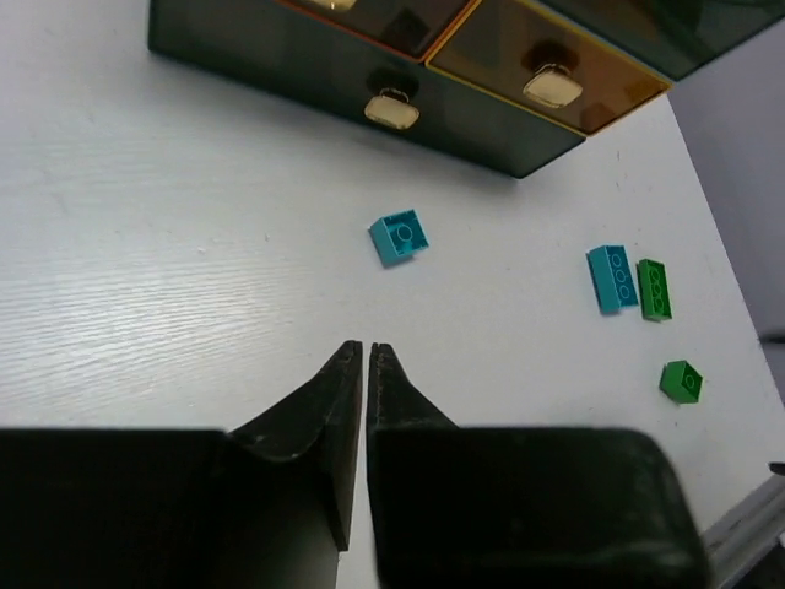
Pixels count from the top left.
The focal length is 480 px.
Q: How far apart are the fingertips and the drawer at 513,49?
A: 10.0 inches
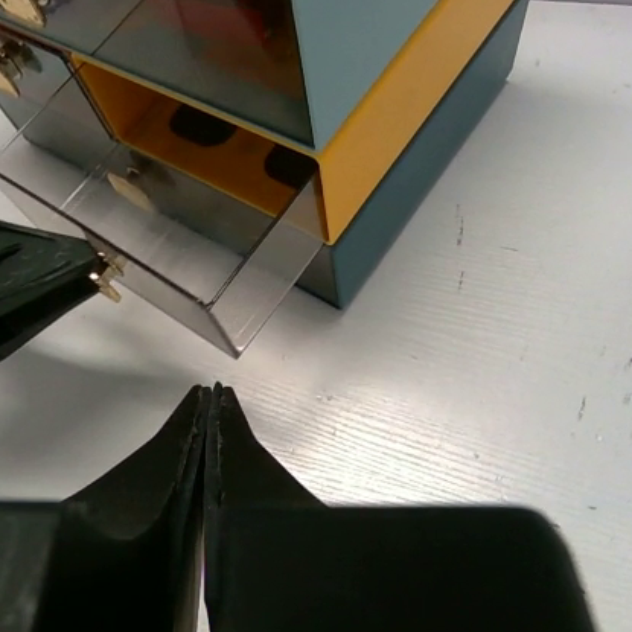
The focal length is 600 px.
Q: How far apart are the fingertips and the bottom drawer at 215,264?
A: 11.4 inches
